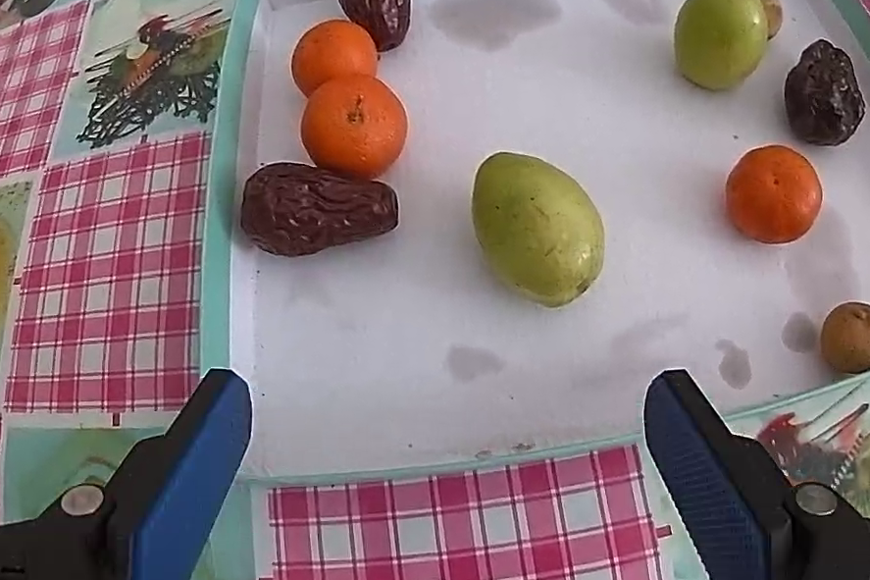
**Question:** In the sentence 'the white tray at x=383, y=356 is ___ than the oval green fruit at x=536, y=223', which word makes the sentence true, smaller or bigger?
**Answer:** Bigger

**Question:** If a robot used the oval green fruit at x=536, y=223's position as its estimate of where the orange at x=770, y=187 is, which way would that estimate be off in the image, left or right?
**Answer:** Left

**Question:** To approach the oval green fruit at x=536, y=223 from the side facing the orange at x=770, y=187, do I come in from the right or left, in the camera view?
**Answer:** Right

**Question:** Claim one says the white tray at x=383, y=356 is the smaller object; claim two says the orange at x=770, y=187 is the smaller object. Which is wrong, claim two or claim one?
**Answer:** Claim one

